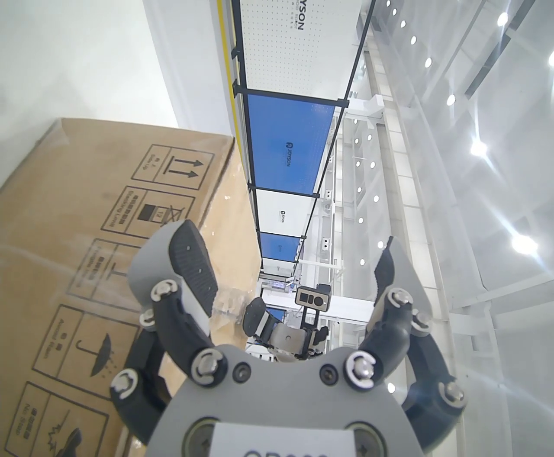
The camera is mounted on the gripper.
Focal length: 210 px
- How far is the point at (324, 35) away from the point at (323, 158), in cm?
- 128.0 centimeters
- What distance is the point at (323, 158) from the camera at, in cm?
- 269.5 centimeters
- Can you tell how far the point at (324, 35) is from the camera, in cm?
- 163.2 centimeters
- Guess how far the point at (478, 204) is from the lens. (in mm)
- 4675 millimeters
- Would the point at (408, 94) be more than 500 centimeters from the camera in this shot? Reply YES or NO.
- YES
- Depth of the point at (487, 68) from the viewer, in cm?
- 430.7 centimeters
